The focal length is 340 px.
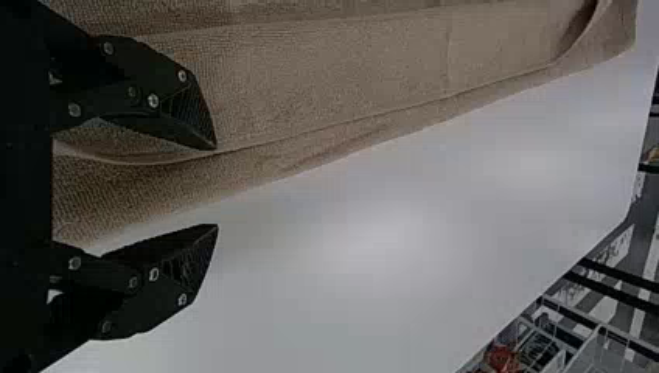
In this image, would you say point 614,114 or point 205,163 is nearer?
point 205,163

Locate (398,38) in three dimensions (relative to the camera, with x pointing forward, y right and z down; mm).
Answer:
(282, 54, -123)

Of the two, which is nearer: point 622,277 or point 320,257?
point 320,257

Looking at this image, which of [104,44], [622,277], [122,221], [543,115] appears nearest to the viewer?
[104,44]

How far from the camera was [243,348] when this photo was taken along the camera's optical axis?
0.277m

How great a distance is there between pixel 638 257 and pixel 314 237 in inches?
214.68

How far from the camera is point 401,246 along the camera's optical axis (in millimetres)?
356

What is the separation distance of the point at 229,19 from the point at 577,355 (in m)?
1.962

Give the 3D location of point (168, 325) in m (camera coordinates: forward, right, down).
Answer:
(0.237, -0.117, 0.099)

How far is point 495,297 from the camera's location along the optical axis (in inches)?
19.81

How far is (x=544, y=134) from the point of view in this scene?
471 mm

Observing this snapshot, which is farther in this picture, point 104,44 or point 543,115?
point 543,115

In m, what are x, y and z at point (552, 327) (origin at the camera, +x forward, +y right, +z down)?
(2.308, 1.505, 0.981)

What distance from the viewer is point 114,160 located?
0.608 ft

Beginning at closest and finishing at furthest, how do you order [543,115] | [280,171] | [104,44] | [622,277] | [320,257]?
[104,44] < [280,171] < [320,257] < [543,115] < [622,277]

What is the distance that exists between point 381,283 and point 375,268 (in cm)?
2.4

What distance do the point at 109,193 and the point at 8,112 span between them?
102 mm

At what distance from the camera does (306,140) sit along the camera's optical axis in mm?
255

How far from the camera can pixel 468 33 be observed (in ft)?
1.070

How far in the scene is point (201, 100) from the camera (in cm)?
18.1

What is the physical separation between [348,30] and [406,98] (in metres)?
0.082

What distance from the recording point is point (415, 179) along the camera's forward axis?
344 mm

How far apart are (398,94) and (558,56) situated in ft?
0.889
